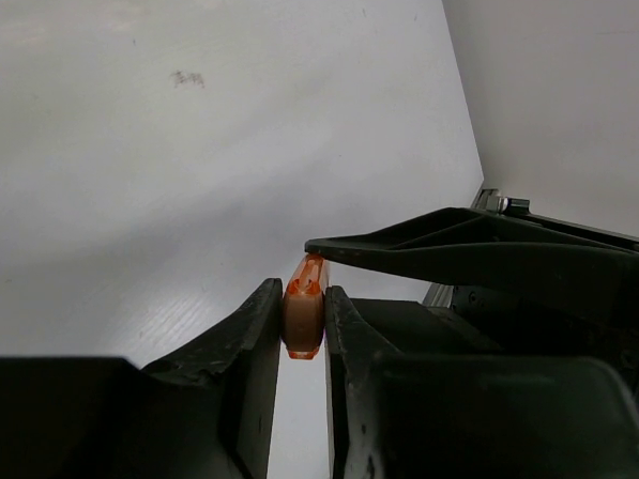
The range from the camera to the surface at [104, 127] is 254 millimeters.
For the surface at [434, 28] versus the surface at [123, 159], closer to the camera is the surface at [123, 159].
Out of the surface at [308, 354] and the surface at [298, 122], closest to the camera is the surface at [308, 354].
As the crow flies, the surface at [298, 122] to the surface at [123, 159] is 179 millimeters.
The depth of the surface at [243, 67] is 345 millimeters.
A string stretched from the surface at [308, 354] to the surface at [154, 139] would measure 208 millimeters.
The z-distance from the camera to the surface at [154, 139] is 281 millimeters.
